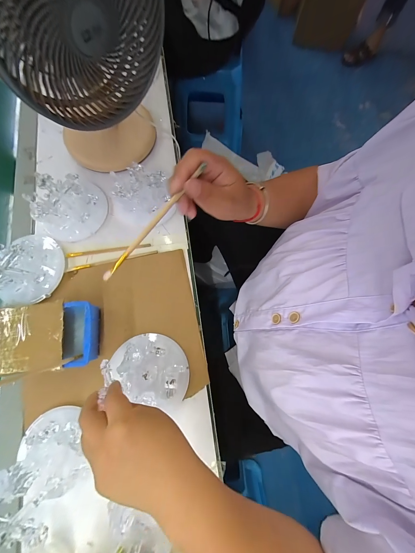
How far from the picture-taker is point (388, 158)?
0.745 feet

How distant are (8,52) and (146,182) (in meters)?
0.191

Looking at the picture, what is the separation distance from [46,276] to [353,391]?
482 millimetres

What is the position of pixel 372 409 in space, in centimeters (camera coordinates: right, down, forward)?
(13.1, 10.5, 17.8)

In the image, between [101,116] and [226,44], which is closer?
[101,116]

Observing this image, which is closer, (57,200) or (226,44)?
(57,200)

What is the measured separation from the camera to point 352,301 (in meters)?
0.213

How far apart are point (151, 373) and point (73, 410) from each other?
5.31 inches

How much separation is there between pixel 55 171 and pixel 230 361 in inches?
22.75

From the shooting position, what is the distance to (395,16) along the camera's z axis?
1351mm

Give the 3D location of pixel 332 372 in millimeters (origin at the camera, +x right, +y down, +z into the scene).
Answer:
(112, 85, 200)

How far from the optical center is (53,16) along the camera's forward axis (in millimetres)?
235

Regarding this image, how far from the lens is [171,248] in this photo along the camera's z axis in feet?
1.434

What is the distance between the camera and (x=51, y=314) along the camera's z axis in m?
0.348

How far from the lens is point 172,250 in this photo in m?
0.436

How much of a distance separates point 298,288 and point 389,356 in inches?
3.88

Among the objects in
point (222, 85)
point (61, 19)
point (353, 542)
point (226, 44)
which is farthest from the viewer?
point (222, 85)

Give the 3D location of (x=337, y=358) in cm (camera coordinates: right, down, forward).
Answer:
(12.0, 7.5, 20.5)

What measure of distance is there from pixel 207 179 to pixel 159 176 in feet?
0.530

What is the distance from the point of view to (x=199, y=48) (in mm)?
791

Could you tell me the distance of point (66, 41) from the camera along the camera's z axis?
0.260 m

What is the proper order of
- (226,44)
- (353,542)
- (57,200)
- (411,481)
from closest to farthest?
(411,481) → (353,542) → (57,200) → (226,44)

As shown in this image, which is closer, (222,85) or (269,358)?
(269,358)
